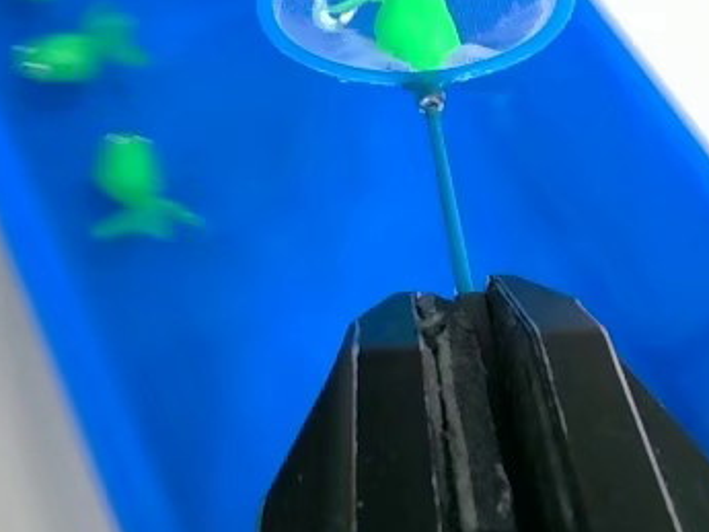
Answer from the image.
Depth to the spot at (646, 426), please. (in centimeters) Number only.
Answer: 6.4
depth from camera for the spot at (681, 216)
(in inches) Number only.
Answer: 9.6
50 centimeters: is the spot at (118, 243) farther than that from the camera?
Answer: No.
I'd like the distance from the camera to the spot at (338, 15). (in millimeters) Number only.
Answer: 198
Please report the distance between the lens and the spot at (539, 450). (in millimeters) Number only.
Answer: 65
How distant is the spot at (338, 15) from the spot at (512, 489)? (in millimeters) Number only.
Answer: 152
